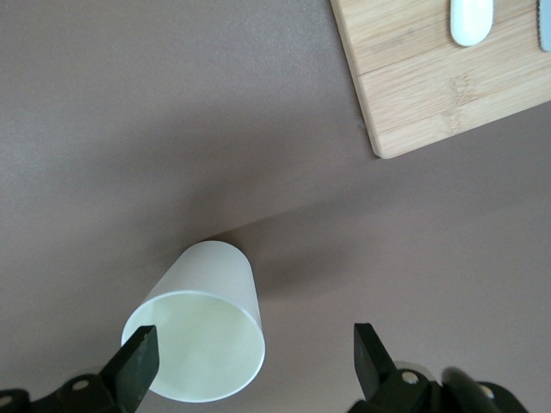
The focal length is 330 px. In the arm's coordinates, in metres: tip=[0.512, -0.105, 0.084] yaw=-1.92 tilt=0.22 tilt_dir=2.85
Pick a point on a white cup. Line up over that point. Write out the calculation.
White cup: pixel (201, 305)
Going straight down, the gripper lands at: (256, 312)
Error right in the picture ~ -0.044 m
Error up in the picture ~ -0.037 m (as if seen from straight overhead; perspective puts the point's pixel above the landing spot)
Picture right, in the arm's axes = (cos(yaw), sin(yaw)) = (cos(-1.92), sin(-1.92)) = (-0.342, -0.940)
Picture up, in the arm's axes = (-sin(yaw), cos(yaw)) = (0.940, -0.342)
Move = error right * picture right + error up * picture up = -0.044 * (-0.342, -0.940) + (-0.037) * (0.940, -0.342) = (-0.020, 0.054) m
New position = tip + move = (0.512, -0.105) + (-0.020, 0.054) = (0.492, -0.051) m
Length of the move = sqrt((-0.020)**2 + 0.054**2) = 0.058 m
Lined up before moving (within 0.02 m)? 0.058 >= 0.02, so no
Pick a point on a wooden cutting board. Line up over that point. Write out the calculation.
Wooden cutting board: pixel (427, 89)
Going straight down, the gripper lands at: (256, 312)
Error right in the picture ~ 0.104 m
Error up in the picture ~ 0.111 m
Picture right, in the arm's axes = (cos(yaw), sin(yaw)) = (cos(-1.92), sin(-1.92)) = (-0.342, -0.940)
Picture up, in the arm's axes = (-sin(yaw), cos(yaw)) = (0.940, -0.342)
Move = error right * picture right + error up * picture up = 0.104 * (-0.342, -0.940) + 0.111 * (0.940, -0.342) = (0.069, -0.136) m
New position = tip + move = (0.512, -0.105) + (0.069, -0.136) = (0.581, -0.241) m
Length of the move = sqrt(0.069**2 + (-0.136)**2) = 0.153 m
Lined up before moving (within 0.02 m)? 0.153 >= 0.02, so no
